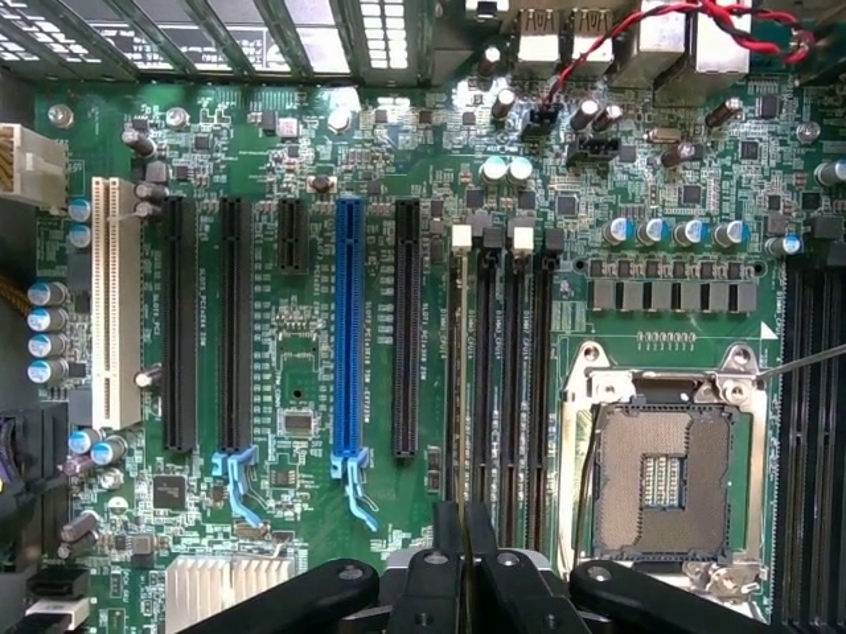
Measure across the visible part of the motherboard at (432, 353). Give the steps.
Physical span ~ 27.5 cm
Opposite edges: (33, 360), (780, 348)
Span in pixels = sqrt((780 - 33)**2 + (360 - 348)**2) = 747 px
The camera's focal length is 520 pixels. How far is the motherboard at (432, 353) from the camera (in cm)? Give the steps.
Distance = focal length * physical span / span in pixels = 520 * 27.5 / 747 = 19.1 cm
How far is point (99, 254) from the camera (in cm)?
17.5
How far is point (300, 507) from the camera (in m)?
0.193
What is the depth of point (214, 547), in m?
0.194
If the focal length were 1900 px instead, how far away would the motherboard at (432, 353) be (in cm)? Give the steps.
Distance = focal length * physical span / span in pixels = 1900 * 27.5 / 747 = 69.9 cm
